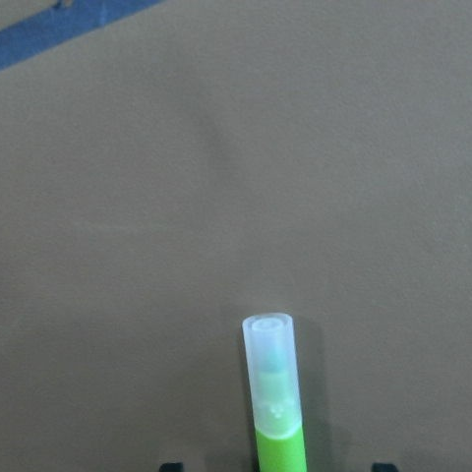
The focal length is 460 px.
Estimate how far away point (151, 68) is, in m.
0.14
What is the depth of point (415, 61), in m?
0.14
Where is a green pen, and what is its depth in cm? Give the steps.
Location: (268, 333)
Endpoints: (251, 396), (298, 391)
Span in pixels = √((298 - 251)² + (396 - 391)²) = 47 px
True span ≈ 1.5 cm
Depth = focal length · true span / span in pixels = 460 · 1.5 / 47 = 14.7 cm
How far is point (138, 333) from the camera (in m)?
0.15
